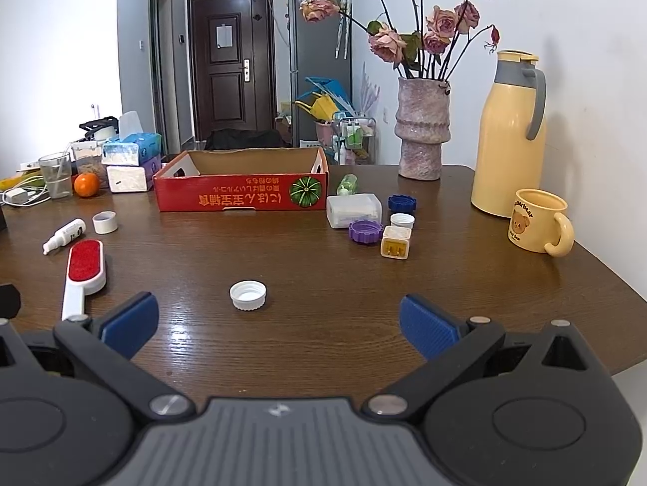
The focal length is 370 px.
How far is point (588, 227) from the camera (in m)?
0.519
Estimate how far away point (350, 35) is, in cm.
299.5
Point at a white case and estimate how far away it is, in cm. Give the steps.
Position in the image: (353, 210)
Edge pixels: (326, 213), (382, 207)
Size in the image = √((382 − 326)² + (213 − 207)²) = 56 px
Actual size ≈ 9.0 cm
Distance from the camera = focal length × actual size / size in the image = 370 × 9.0 / 56 = 59.5 cm
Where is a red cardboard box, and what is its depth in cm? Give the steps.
Position in the image: (241, 186)
Edge pixels: (154, 181), (327, 179)
Size in the image = √((327 − 154)² + (181 − 179)²) = 173 px
Actual size ≈ 31.5 cm
Distance from the camera = focal length × actual size / size in the image = 370 × 31.5 / 173 = 67.4 cm
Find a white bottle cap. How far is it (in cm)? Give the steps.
Position in the image: (248, 293)
Edge pixels: (229, 295), (267, 295)
Size in the image = 267 − 229 = 38 px
Actual size ≈ 4.3 cm
Distance from the camera = focal length × actual size / size in the image = 370 × 4.3 / 38 = 41.9 cm
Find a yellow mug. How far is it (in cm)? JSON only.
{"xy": [539, 229], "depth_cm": 46.3}
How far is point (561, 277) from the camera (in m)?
0.407
